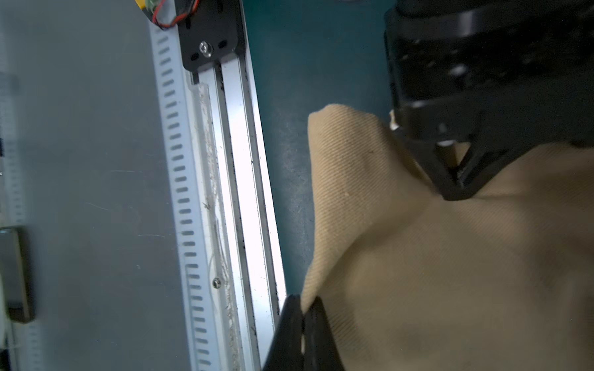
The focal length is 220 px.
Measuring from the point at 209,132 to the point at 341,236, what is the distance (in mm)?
196

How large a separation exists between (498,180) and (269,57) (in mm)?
197

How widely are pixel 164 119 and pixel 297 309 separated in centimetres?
26.3

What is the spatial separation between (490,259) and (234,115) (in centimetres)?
22.9

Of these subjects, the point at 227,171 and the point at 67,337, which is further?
the point at 67,337

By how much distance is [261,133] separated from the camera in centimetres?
21.7

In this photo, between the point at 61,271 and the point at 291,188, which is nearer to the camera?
the point at 291,188

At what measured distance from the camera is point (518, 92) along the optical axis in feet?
0.226

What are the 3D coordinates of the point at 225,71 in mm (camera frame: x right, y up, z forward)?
(-73, 108, 226)

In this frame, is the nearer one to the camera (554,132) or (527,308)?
(554,132)

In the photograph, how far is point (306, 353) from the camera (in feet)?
0.218

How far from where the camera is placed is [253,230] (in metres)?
0.223

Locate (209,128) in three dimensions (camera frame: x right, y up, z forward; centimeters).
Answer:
(-9.4, 5.7, 23.6)

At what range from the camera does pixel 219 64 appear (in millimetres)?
229

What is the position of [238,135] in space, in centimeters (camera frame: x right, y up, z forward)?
(-6.0, 4.8, 22.6)

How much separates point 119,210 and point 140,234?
1.90 inches

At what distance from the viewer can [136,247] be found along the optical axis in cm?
28.2

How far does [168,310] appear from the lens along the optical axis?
0.870ft

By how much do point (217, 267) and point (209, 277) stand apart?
0.016 metres

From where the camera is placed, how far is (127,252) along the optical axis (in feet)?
0.948

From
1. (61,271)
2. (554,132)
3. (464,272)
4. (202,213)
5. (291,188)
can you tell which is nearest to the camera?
(554,132)

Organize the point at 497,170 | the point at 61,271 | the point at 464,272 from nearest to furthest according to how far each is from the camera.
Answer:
the point at 497,170
the point at 464,272
the point at 61,271

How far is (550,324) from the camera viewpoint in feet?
0.433
